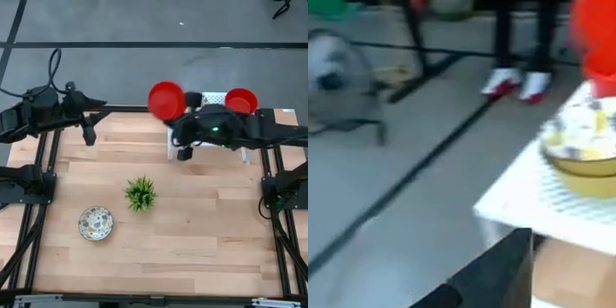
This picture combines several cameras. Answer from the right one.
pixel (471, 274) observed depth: 8 centimeters
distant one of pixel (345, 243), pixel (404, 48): Pixel (404, 48)
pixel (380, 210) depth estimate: 227 centimeters
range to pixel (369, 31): 453 centimeters
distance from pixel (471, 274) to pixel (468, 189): 216 centimeters
